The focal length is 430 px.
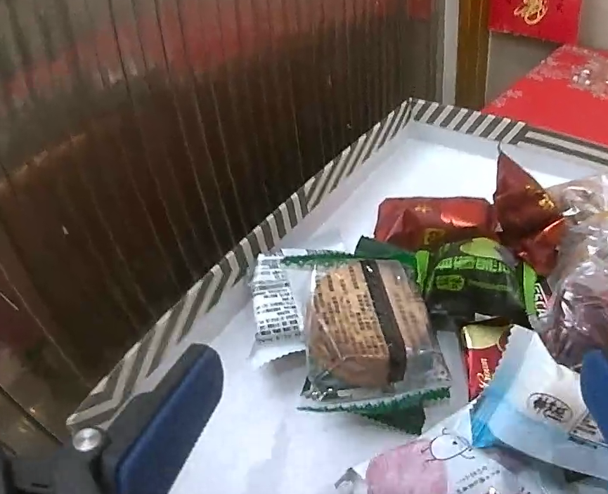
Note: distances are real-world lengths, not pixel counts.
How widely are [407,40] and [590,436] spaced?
65.6 centimetres

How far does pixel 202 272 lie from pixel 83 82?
255 mm

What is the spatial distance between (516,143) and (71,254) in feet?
1.296

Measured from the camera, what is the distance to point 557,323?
14.8 cm

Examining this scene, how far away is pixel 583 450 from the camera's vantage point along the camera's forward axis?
116 mm

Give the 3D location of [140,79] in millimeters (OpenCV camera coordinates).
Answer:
(-155, -145, 351)

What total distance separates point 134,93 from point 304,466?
1.090 feet

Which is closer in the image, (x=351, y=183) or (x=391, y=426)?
(x=391, y=426)

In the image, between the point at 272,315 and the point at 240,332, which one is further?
the point at 240,332

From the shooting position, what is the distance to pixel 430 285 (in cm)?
18.7

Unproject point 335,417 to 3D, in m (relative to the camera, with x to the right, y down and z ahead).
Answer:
(0.011, 0.075, 0.179)

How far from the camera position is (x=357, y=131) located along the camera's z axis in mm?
628

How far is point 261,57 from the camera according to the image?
0.441 meters

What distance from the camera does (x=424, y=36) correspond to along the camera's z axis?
0.658 metres

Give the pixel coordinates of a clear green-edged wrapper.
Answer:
(368,327)

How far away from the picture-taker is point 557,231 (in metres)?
0.196

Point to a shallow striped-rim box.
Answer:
[238,242]

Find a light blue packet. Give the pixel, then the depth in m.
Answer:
[537,404], 0.124 m

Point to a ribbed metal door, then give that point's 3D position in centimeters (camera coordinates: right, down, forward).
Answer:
(161,56), at (-13.9, -16.9, 35.5)

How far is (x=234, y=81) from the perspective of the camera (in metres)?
0.430

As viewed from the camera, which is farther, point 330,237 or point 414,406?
point 330,237
